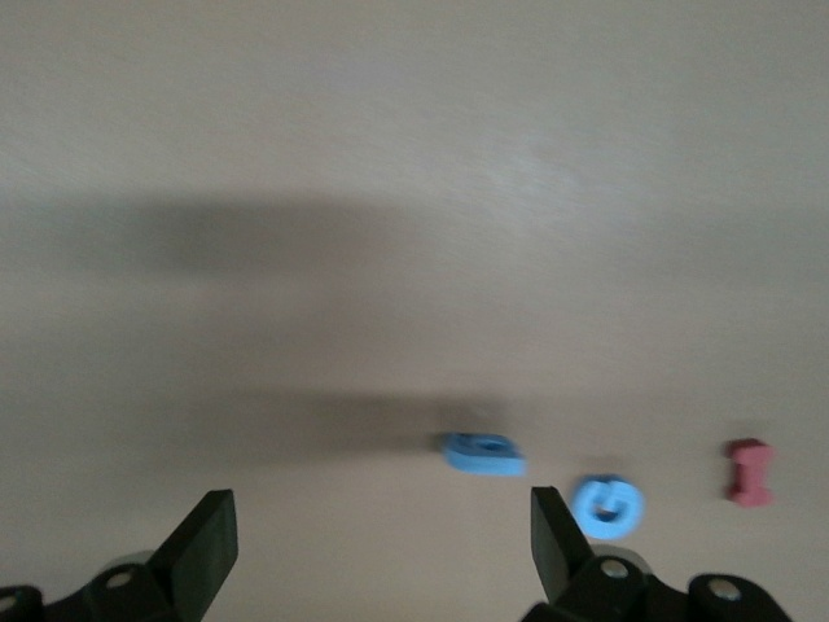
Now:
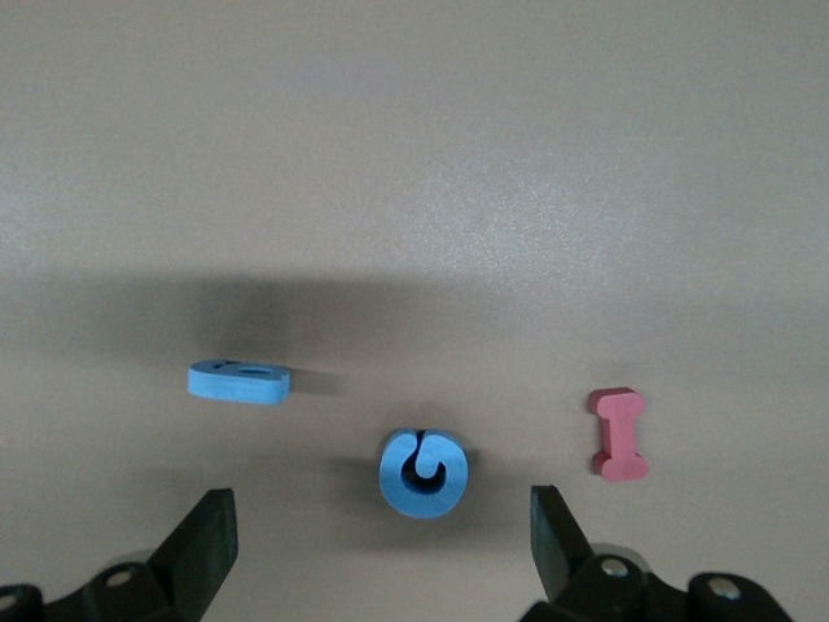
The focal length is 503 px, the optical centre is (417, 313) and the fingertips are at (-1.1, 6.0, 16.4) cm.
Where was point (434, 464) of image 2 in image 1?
[620, 503]
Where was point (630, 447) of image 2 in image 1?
[760, 484]
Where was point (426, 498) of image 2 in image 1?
[613, 526]
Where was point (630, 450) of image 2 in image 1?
[760, 486]
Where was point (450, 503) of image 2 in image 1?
[628, 528]
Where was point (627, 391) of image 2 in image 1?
[759, 444]
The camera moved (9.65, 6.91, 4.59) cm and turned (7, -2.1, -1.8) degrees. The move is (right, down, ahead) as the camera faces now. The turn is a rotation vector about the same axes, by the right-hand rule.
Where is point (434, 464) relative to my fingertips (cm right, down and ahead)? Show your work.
In image 1: (620, 503)
Lens distortion: small
Corrected for the turn = (620, 503) rotated by (-7, 2.1, 1.8) degrees = (647, 588)
Shift in x = 647 − 434 = 213 px
Pixels from centre = 647 − 417 = 230 px
Depth = (focal length × move right − pixels from centre × move ahead) ÷ shift = (503 × 9.65 − 230 × 4.59) ÷ 213 = (4853.95 − 1055.7) ÷ 213 = 3798.25 ÷ 213 = 17.8 cm
Right of the camera = (x − centre x) × depth ÷ focal length = (434 − 417) × 17.8 ÷ 503 = 0.6 cm
Down from the camera = (y − centre y) × depth ÷ focal length = (464 − 313) × 17.8 ÷ 503 = 5.3 cm
From the fingertips = (right, down, depth) − fingertips = (0.6, 5.3, 17.8) − (-1.1, 6.0, 16.4) = (1.7, -0.7, 1.4) cm
If I closed now, would that point be between the fingertips? maybe
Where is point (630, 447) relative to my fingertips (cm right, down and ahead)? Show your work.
In image 1: (760, 484)
Lens distortion: small
Corrected for the turn = (760, 484) rotated by (-7, 2.1, 1.8) degrees = (800, 574)
Shift in x = 800 − 630 = 170 px
Pixels from centre = 800 − 417 = 383 px
Depth = (focal length × move right − pixels from centre × move ahead) ÷ shift = (503 × 9.65 − 383 × 4.59) ÷ 170 = (4853.95 − 1757.97) ÷ 170 = 3095.98 ÷ 170 = 18.2 cm
Right of the camera = (x − centre x) × depth ÷ focal length = (630 − 417) × 18.2 ÷ 503 = 7.7 cm
Down from the camera = (y − centre y) × depth ÷ focal length = (447 − 313) × 18.2 ÷ 503 = 4.8 cm
From the fingertips = (right, down, depth) − fingertips = (7.7, 4.8, 18.2) − (-1.1, 6.0, 16.4) = (8.8, -1.2, 1.8) cm
If I closed now, would that point be between the fingertips? no
